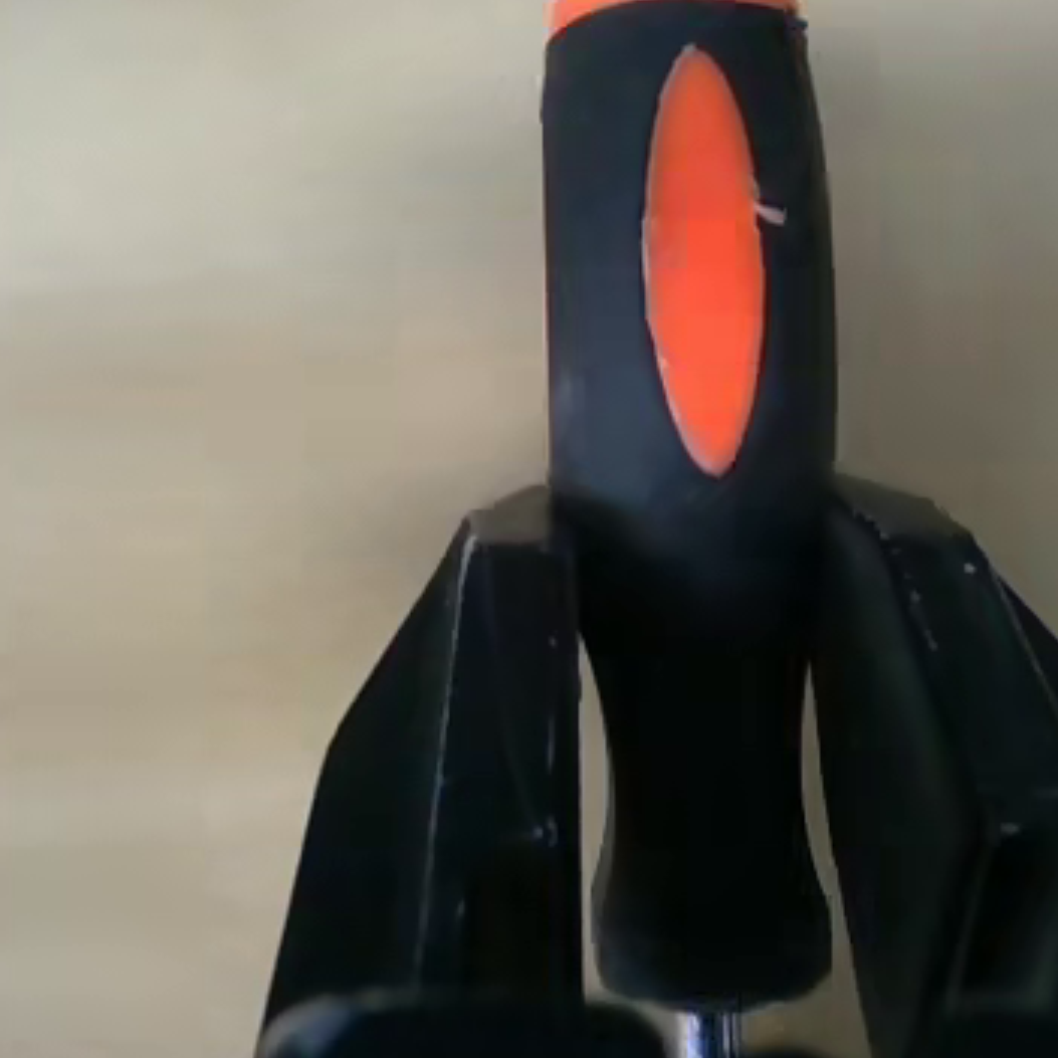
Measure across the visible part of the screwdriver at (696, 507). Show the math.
Physical size ≈ 2.0 cm
Edges: (556, 510), (821, 505)
Size in pixels = √((821 − 556)² + (510 − 505)²) = 265 px
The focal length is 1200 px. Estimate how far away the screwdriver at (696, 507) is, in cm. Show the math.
Distance from the camera = focal length × physical size / size in pixels = 1200 × 2.0 / 265 = 9.1 cm
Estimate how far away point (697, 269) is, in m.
0.088
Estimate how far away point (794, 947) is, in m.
0.094
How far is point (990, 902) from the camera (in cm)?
6.7
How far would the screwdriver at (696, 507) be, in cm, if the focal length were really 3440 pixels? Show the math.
Distance from the camera = focal length × physical size / size in pixels = 3440 × 2.0 / 265 = 26.0 cm
